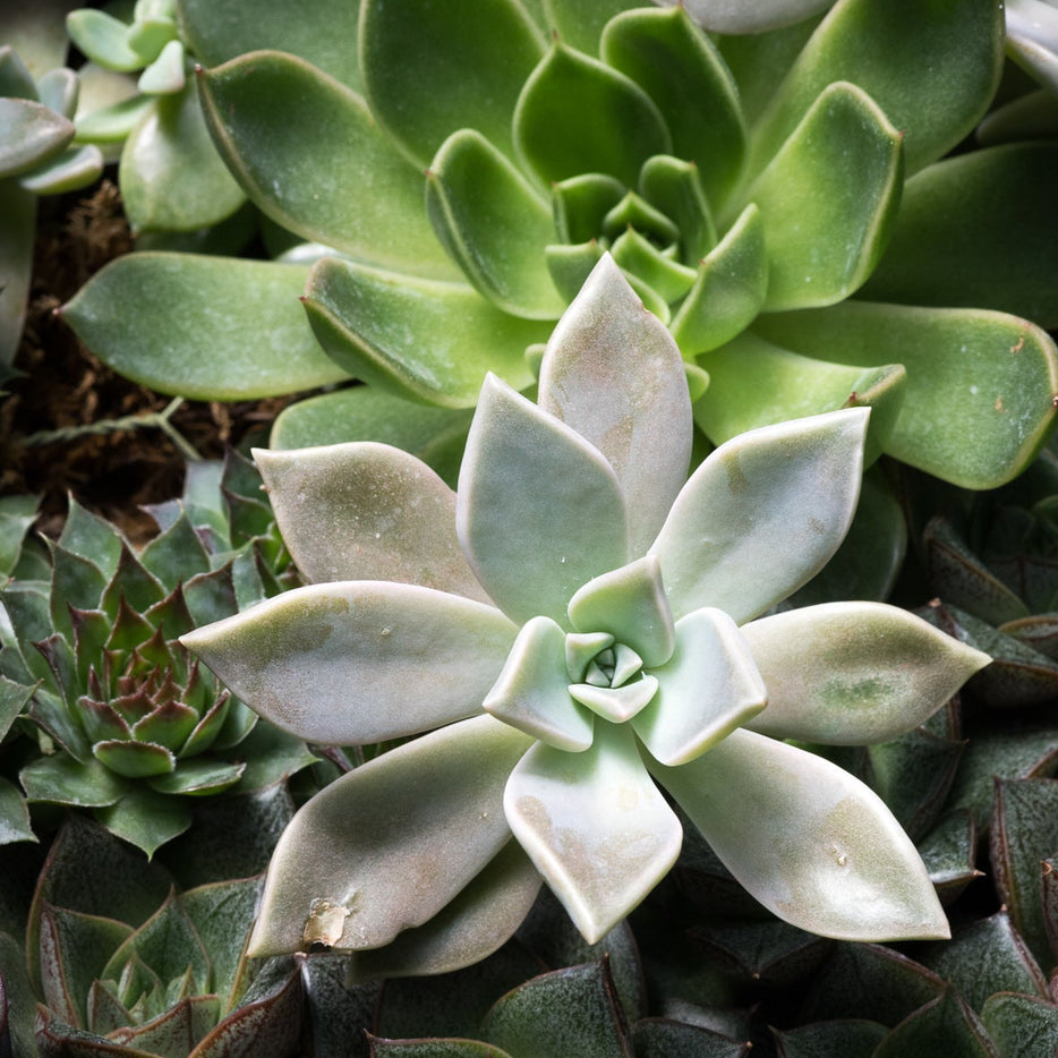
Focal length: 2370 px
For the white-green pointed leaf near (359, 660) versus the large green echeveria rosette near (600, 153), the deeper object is the large green echeveria rosette.
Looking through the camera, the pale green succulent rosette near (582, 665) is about 33.1 centimetres away.
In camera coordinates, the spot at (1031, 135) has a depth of 40.2 centimetres.
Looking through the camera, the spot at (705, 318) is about 38.0 centimetres away.
